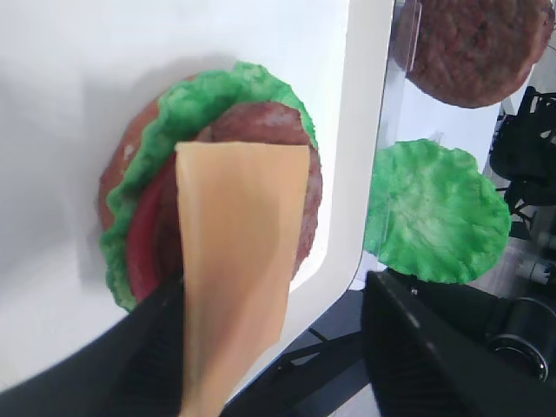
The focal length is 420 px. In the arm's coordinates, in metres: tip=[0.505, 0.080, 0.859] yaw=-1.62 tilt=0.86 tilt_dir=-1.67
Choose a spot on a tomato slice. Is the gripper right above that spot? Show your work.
Tomato slice: pixel (143, 269)
Where the gripper would land: (123, 207)
Offset right in the image ≈ -0.016 m (as if seen from straight overhead; perspective puts the point's pixel right of the landing spot)
Offset up in the image ≈ -0.006 m
Image right, in the arm's axes = (cos(yaw), sin(yaw)) = (cos(-1.62), sin(-1.62)) = (-0.049, -0.999)
Image up, in the arm's axes = (-sin(yaw), cos(yaw)) = (0.999, -0.049)
Move = offset right · image right + offset up · image up = -0.016 · (-0.049, -0.999) + (-0.006) · (0.999, -0.049) = (-0.005, 0.016) m
New position = tip + move = (0.505, 0.080) + (-0.005, 0.016) = (0.500, 0.096) m
Distance to move = √((-0.005)² + 0.016²) = 0.017 m
Lined up (within 0.02 m)? 0.017 < 0.02, so yes
